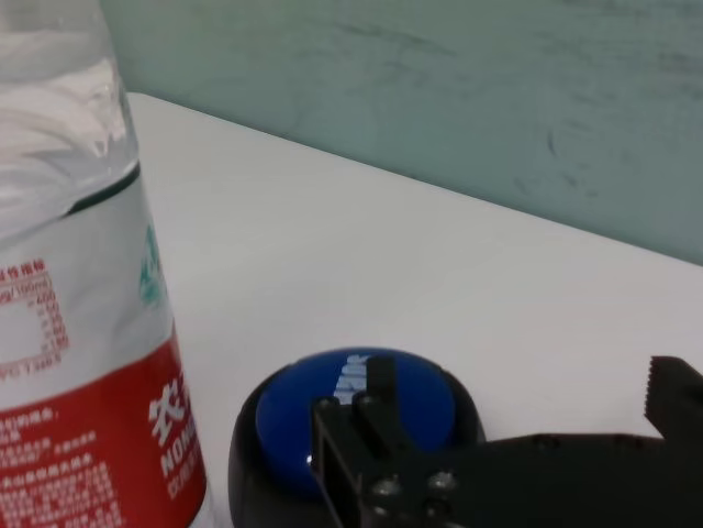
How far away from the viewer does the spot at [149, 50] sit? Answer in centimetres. 76.6
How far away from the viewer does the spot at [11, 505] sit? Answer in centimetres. 13.9
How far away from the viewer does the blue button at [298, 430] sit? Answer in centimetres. 19.9
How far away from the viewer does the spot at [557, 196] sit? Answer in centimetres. 40.8
